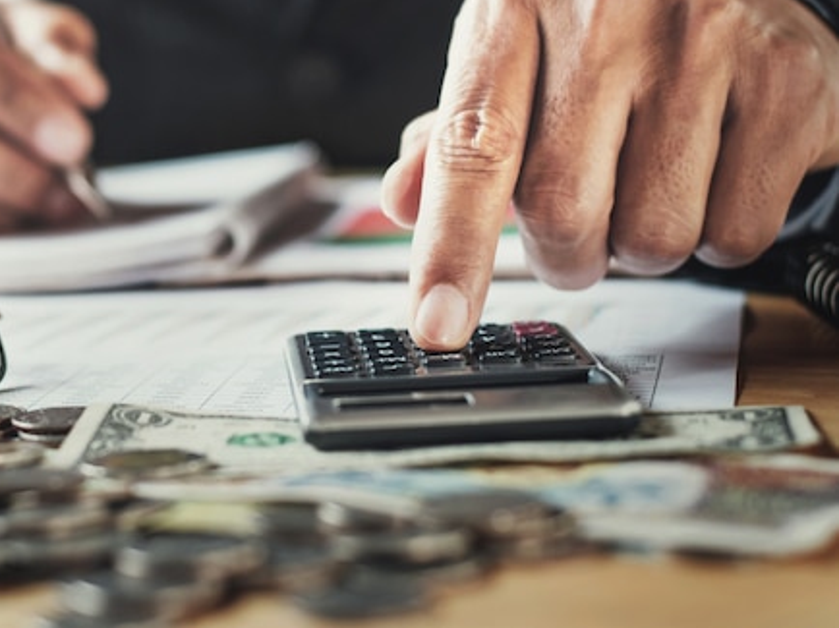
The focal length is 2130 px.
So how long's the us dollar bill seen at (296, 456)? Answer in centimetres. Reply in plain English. around 15.4 cm
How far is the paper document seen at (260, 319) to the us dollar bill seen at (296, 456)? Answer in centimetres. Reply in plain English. approx 13.2 cm
